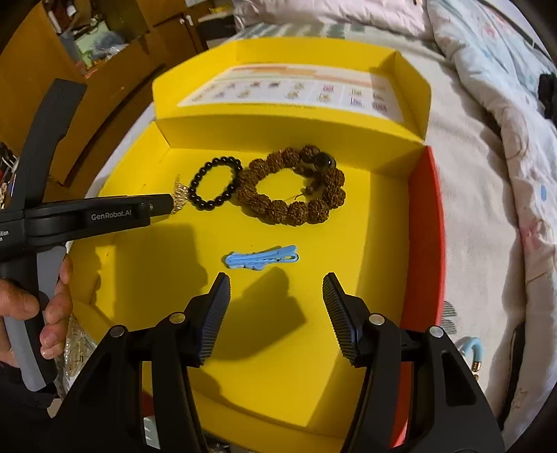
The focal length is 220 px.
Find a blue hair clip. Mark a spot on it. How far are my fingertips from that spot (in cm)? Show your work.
Where the fingertips would meet: at (276, 283), depth ≈ 12.9 cm
Blue hair clip: at (261, 258), depth ≈ 16.8 cm
Forward = object depth - fingertip depth = 16.8 - 12.9 = 3.9 cm
Right of the fingertips ≈ -1.2 cm
Down from the fingertips ≈ -1.0 cm
Straight-line distance = sqrt(forward^2 + right^2 + down^2) = sqrt(3.9^2 + (-1.2)^2 + (-1.0)^2) = 4.2 cm
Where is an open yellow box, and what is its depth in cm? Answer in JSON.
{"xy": [330, 383], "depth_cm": 12.3}
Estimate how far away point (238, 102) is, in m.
0.219
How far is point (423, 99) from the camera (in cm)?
14.5
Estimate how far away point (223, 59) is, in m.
0.319
